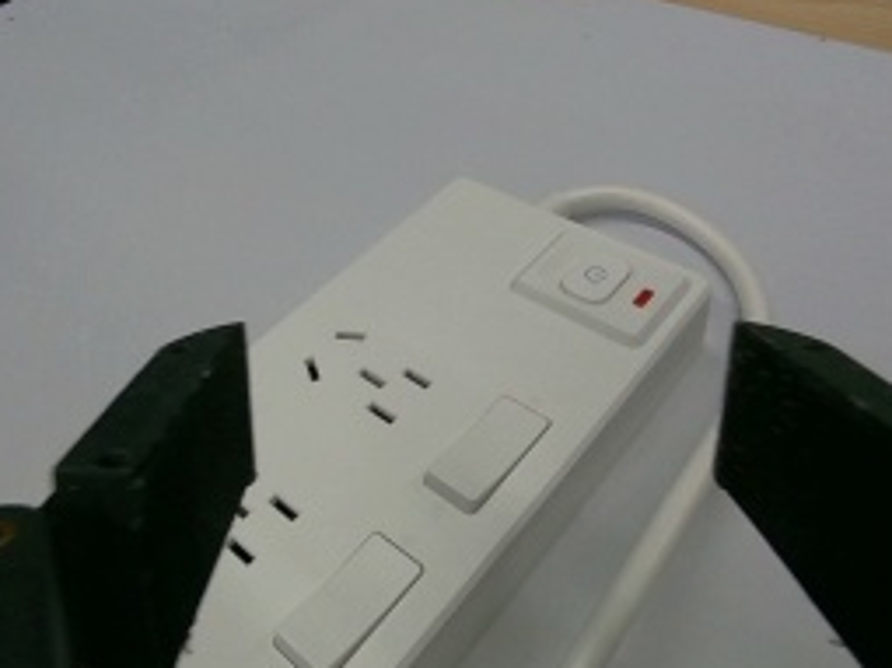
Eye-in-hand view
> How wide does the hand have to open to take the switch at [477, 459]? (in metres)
0.013 metres.
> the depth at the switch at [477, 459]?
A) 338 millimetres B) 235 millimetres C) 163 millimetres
C)
